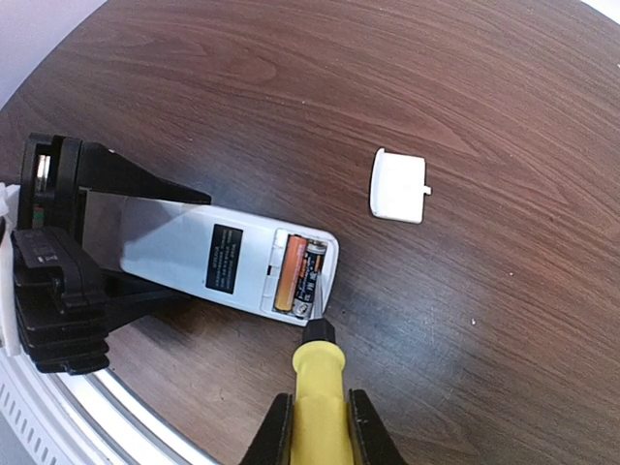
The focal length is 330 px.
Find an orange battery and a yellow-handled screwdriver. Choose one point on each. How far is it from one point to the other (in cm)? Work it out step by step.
Orange battery: at (287, 274), depth ~ 17.6 cm
Yellow-handled screwdriver: at (319, 382), depth ~ 9.2 cm
Gap across the image ~ 2.7 cm
Depth gap = 17.6 - 9.2 = 8.4 cm
Total distance = sqrt(gap across the image**2 + depth gap**2) = sqrt(2.7**2 + 8.4**2) = 8.8 cm
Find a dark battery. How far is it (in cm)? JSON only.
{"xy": [310, 276], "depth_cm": 17.7}
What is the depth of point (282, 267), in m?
0.175
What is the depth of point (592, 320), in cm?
16.7
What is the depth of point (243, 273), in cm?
17.5
